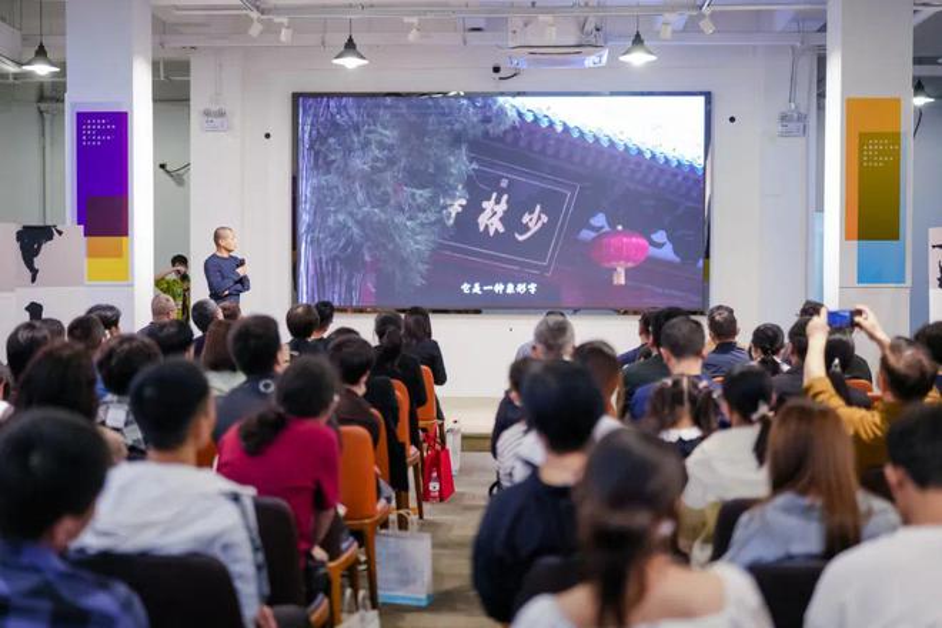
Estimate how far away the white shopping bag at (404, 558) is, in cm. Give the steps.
Opposite edges: (413, 520), (415, 607)
Actual size ~ 34.2 cm
Size in the image = sqrt((415 - 413)**2 + (607 - 520)**2) = 87 px
Focal length ~ 1170 px
Distance = focal length * actual size / size in the image = 1170 * 34.2 / 87 = 459.9 cm
